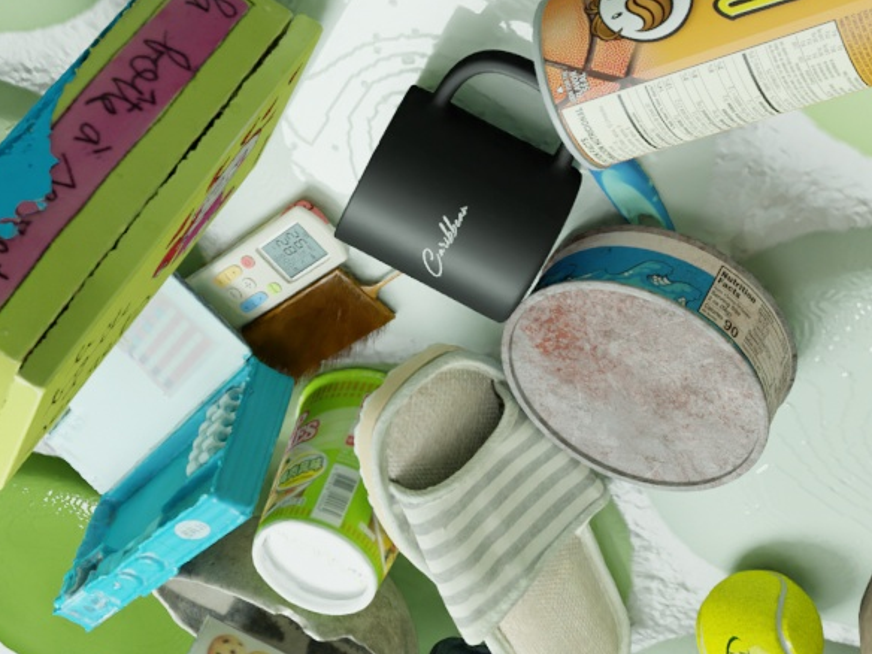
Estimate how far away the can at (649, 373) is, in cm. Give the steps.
Edge pixels: (501, 356), (797, 356)
Real size across the view ≈ 13.9 cm
Size in the image = 797 − 501 = 296 px
Focal length ≈ 1370 px
Depth = focal length × real size / size in the image = 1370 × 13.9 / 296 = 64.3 cm
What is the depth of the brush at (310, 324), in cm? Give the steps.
Edge pixels: (259, 360), (398, 273)
Real size across the view ≈ 8.7 cm
Size in the image = √((398 − 259)² + (360 − 273)²) = 164 px
Depth = focal length × real size / size in the image = 1370 × 8.7 / 164 = 72.7 cm
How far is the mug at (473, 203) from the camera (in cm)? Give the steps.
Edge pixels: (532, 62), (418, 281)
Real size across the view ≈ 11.0 cm
Size in the image = √((532 − 418)² + (281 − 62)²) = 247 px
Depth = focal length × real size / size in the image = 1370 × 11.0 / 247 = 61.0 cm
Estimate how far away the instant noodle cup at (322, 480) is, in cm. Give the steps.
Edge pixels: (379, 370), (304, 610)
Real size across the view ≈ 13.8 cm
Size in the image = √((379 − 304)² + (610 − 370)²) = 251 px
Depth = focal length × real size / size in the image = 1370 × 13.8 / 251 = 75.3 cm
